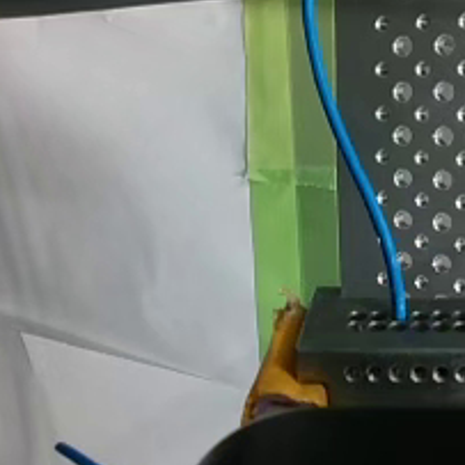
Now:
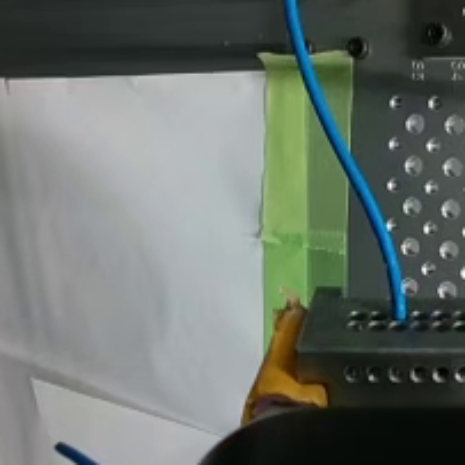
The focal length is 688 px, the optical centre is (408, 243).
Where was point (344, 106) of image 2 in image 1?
[327, 31]
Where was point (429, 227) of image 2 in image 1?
[421, 157]
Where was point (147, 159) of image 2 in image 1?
[124, 99]
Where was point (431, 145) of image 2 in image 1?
[420, 68]
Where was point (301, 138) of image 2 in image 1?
[283, 68]
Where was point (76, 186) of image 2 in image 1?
[53, 132]
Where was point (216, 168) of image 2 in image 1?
[196, 105]
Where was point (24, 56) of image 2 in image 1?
out of view
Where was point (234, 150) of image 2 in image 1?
[214, 84]
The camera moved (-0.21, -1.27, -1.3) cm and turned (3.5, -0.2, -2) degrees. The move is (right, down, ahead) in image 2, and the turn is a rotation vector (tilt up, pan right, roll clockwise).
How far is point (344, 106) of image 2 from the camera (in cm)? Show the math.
Match in image 1: (327, 31)
Lens distortion: small
Without the rotation = (327, 31) rotated by (-3.5, 0.2, 2) degrees = (337, 74)
Parallax in y = 74 - 106 = -32 px
Pixels from centre = 74 - 243 = -169 px
Depth = (focal length * move down - pixels from centre * move ahead) / parallax = (688 * (-1.27) - (-169) * (-1.3)) / (-32) = (-873.76 - 219.7) / (-32) = -1093.46 / (-32) = 34.2 cm
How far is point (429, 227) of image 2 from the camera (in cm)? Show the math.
Match in image 1: (421, 157)
Lens distortion: small
Without the rotation = (421, 157) rotated by (-3.5, 0.2, 2) degrees = (426, 200)
Parallax in y = 200 - 227 = -27 px
Pixels from centre = 200 - 243 = -43 px
Depth = (focal length * move down - pixels from centre * move ahead) / parallax = (688 * (-1.27) - (-43) * (-1.3)) / (-27) = (-873.76 - 55.9) / (-27) = -929.66 / (-27) = 34.4 cm
